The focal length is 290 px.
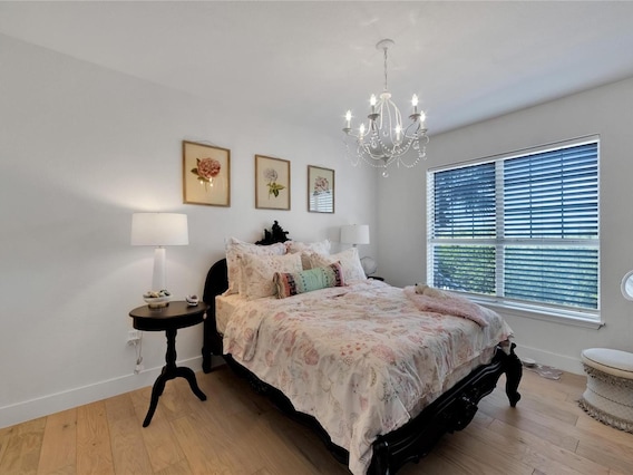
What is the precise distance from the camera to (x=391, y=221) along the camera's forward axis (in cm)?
435

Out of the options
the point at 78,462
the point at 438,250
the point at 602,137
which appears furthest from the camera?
the point at 438,250

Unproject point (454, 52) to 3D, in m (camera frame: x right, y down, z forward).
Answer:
(1.02, -1.36, 2.08)

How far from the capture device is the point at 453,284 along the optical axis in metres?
3.70

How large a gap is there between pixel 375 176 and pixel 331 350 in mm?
3544

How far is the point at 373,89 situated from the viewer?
2.63 m

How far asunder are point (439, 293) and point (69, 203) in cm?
294

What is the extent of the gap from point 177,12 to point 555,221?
11.9ft

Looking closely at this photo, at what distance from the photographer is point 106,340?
245cm

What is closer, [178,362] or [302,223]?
[178,362]

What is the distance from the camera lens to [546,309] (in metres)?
2.86

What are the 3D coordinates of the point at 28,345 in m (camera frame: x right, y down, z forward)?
(-2.06, 0.77, 2.18)

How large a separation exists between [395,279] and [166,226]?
316cm

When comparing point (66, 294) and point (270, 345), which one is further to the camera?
point (66, 294)

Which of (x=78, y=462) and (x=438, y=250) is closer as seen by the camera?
(x=78, y=462)

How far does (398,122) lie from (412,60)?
2.95 ft

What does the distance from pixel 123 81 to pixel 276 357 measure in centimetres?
258

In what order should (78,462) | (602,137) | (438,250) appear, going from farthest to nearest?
1. (438,250)
2. (602,137)
3. (78,462)

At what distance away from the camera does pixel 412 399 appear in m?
1.32

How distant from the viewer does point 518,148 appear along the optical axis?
302 centimetres

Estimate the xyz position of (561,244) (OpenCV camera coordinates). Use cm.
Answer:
(247, 7, 279)

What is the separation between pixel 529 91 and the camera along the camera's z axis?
261 cm

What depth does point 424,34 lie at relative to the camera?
6.21ft
